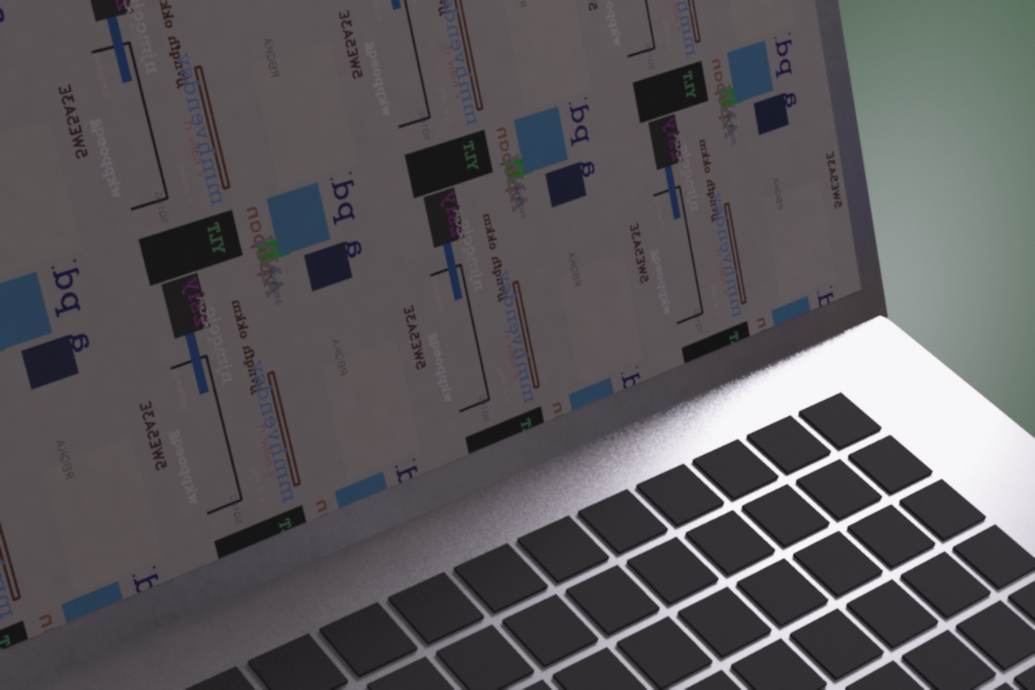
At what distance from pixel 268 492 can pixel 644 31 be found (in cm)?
15.4

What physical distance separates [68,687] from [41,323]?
7.9 cm

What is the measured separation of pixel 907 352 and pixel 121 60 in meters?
0.243

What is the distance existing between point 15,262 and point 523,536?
0.461 feet

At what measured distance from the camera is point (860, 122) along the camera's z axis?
69.7cm

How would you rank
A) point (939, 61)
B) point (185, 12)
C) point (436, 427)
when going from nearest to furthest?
point (185, 12) → point (436, 427) → point (939, 61)

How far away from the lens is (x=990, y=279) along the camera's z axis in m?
0.640

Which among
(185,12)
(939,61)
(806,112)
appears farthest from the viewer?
(939,61)

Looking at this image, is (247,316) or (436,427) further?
(436,427)

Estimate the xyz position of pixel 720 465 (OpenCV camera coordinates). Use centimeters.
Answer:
(5.2, 3.1, 53.9)

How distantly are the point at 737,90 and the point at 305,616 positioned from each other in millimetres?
184

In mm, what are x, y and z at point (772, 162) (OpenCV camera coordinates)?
(68, -49, 568)

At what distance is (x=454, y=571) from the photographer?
49.9cm

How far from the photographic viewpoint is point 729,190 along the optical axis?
22.03 inches

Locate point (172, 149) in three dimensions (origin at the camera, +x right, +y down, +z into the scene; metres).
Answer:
(-0.075, -0.043, 0.463)

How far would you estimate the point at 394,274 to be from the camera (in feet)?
1.640

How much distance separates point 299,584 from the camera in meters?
0.488

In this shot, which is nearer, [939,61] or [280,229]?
[280,229]

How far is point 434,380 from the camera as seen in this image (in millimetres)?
510

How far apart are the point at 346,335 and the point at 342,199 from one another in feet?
0.105

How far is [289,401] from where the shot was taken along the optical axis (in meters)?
0.486

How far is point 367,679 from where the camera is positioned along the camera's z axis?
470mm
